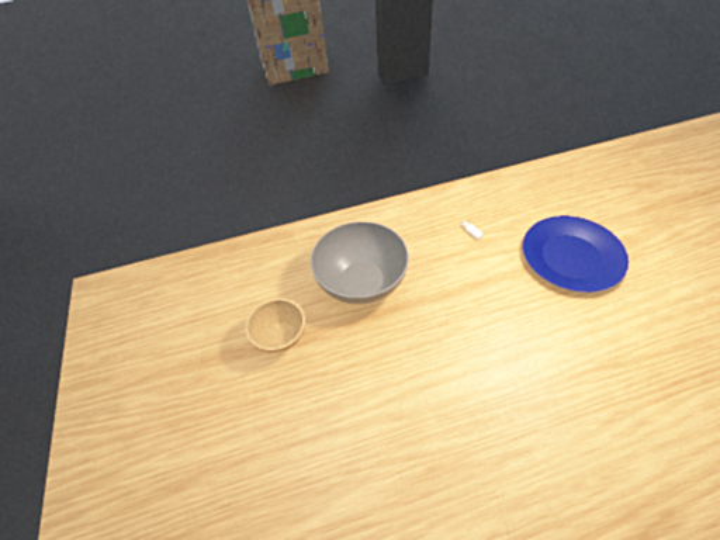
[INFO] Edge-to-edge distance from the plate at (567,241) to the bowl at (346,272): 23 cm
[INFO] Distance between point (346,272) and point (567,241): 45 cm
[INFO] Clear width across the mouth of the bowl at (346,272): 17 cm
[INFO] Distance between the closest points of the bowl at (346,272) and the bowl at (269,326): 5 cm
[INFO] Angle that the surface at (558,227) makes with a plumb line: 70 deg
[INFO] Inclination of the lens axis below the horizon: 52 deg
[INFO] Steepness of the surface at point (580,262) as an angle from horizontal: 0 deg
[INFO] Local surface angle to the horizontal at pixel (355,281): 0 deg
